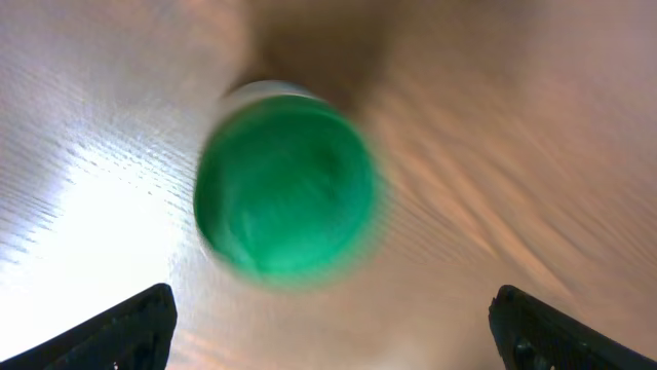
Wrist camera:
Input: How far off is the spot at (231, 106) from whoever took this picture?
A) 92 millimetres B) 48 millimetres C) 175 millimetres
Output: C) 175 millimetres
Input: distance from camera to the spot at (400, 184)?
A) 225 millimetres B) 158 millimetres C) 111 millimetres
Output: A) 225 millimetres
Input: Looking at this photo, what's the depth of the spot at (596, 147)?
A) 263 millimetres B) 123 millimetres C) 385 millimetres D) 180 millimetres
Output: A) 263 millimetres
